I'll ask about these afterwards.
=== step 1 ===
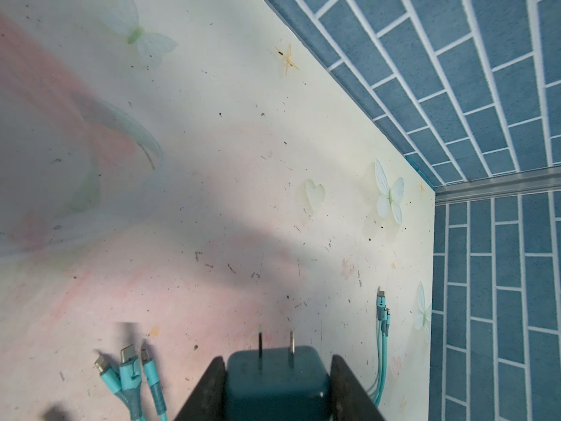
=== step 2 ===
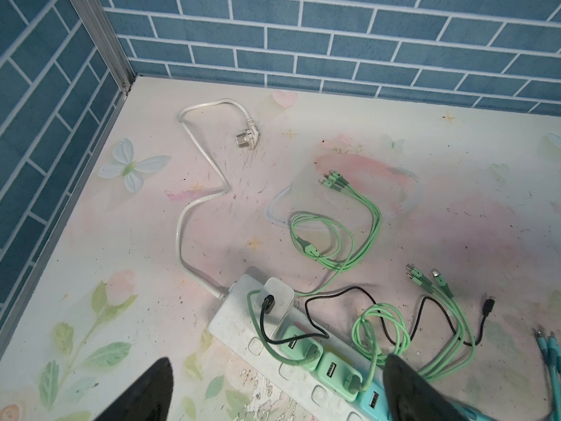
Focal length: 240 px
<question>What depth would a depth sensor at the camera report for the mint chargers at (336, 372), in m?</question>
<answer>0.215 m from the camera.</answer>
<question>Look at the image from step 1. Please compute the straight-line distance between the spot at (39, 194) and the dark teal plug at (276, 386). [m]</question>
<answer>About 0.152 m, straight-line.</answer>
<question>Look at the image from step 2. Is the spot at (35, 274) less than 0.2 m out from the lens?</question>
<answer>no</answer>
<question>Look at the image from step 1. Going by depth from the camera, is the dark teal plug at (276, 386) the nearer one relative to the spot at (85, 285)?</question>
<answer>yes</answer>
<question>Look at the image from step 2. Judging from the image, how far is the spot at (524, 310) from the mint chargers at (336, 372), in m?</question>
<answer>The distance is about 0.310 m.</answer>
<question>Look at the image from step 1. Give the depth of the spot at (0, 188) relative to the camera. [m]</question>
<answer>0.117 m.</answer>
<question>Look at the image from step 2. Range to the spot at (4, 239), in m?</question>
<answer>0.325 m from the camera.</answer>
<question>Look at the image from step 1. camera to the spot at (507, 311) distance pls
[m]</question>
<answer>Somewhere near 0.448 m.</answer>
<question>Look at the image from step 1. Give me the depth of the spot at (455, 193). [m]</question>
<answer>Somewhere near 0.566 m.</answer>
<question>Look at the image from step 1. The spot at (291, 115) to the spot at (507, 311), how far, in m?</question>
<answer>~0.540 m</answer>
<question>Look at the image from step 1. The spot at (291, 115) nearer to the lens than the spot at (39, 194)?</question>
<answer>no</answer>
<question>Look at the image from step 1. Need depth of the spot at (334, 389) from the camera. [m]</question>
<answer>The camera is 0.077 m from the spot at (334, 389).</answer>
